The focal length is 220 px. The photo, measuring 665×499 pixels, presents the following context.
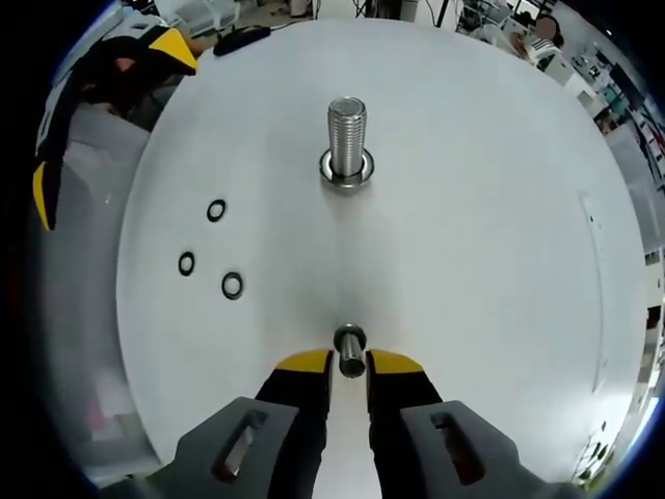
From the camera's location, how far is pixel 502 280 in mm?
132

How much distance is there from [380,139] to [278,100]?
11.2cm

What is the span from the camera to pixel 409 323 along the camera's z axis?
128mm

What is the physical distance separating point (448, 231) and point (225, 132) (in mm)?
211

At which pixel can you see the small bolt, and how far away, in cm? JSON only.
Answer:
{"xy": [349, 343], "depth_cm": 11.8}

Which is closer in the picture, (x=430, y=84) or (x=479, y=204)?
(x=479, y=204)

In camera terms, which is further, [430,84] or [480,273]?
[430,84]

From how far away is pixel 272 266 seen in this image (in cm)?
13.8

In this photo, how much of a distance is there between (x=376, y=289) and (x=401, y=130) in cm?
13.3

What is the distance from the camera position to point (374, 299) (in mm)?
132

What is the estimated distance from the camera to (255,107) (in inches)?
6.81

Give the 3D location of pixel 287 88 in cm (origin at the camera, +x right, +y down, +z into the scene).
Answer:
(-5.5, -17.3, 17.8)

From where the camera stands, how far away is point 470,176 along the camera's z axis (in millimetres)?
150

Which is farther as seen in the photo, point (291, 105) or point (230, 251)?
point (291, 105)

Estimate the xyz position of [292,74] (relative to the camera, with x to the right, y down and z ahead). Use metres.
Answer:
(-0.055, -0.206, 0.185)

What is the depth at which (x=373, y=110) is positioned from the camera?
0.546ft

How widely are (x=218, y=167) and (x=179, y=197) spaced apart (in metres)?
0.046

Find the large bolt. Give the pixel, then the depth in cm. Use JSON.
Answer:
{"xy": [347, 140], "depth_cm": 10.1}

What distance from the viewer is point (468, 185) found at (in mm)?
148
